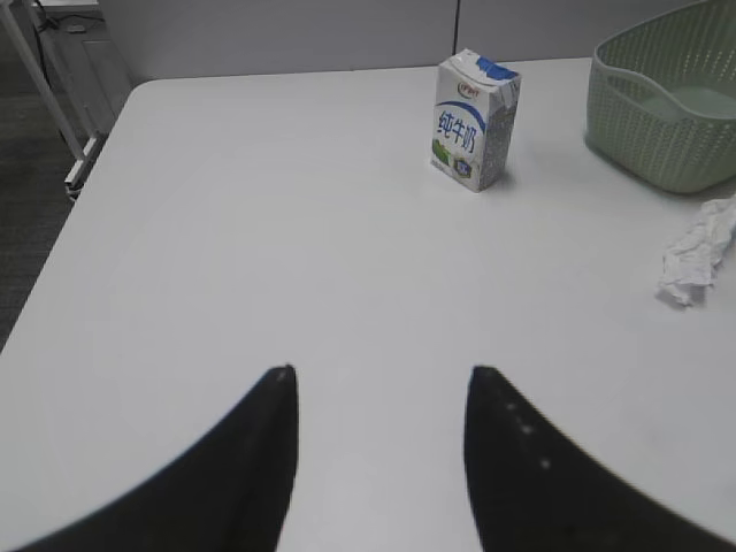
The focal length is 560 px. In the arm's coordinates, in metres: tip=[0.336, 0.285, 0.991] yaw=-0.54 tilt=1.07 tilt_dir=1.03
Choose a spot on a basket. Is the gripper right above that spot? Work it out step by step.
Basket: pixel (667, 104)
Spot straight below the gripper: below the image
Offset right in the image: about 0.230 m
Offset up in the image: about 0.336 m
Image right, in the arm's axes = (cos(yaw), sin(yaw)) = (cos(-0.54), sin(-0.54)) = (0.858, -0.514)
Image up, in the arm's axes = (-sin(yaw), cos(yaw)) = (0.514, 0.858)
Move = offset right * image right + offset up * image up = 0.230 * (0.858, -0.514) + 0.336 * (0.514, 0.858) = (0.370, 0.170) m
Goal = tip + move = (0.336, 0.285) + (0.370, 0.170) = (0.706, 0.455) m
Length of the move = sqrt(0.370^2 + 0.170^2) = 0.407 m
Lined up (within 0.02 m)? 0.407 >= 0.02, so no
